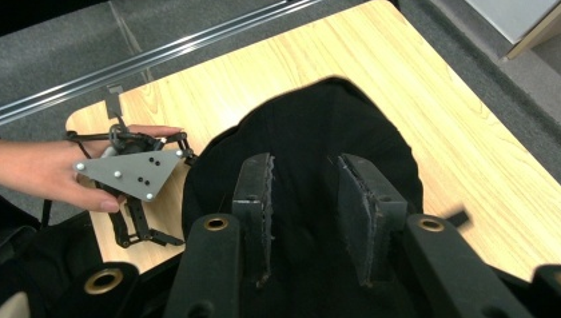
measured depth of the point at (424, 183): 0.407 m
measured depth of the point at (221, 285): 0.053 m
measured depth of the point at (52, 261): 0.402 m
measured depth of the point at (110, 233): 0.369 m
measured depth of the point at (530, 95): 1.208 m
